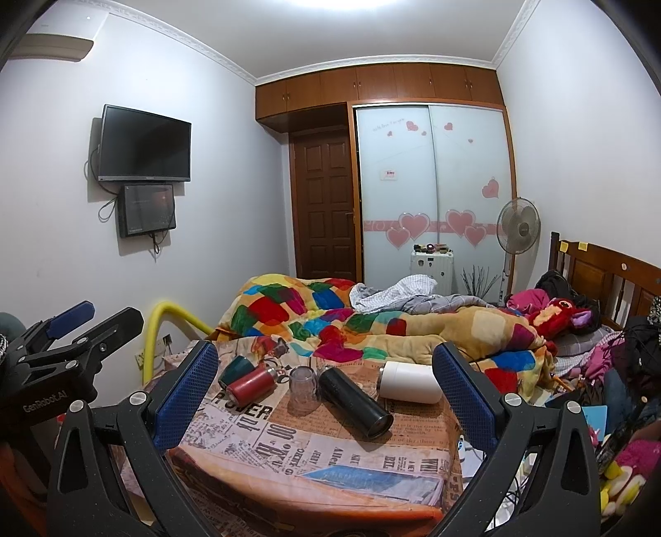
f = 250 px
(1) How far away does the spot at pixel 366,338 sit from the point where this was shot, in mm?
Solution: 945 mm
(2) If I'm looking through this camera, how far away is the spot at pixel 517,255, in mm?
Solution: 1875 mm
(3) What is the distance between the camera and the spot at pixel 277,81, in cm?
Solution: 216.7 cm
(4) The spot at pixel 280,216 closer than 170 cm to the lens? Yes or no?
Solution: no
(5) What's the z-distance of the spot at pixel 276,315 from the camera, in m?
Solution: 1.049 m
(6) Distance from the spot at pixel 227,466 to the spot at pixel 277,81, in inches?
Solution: 120.3 in
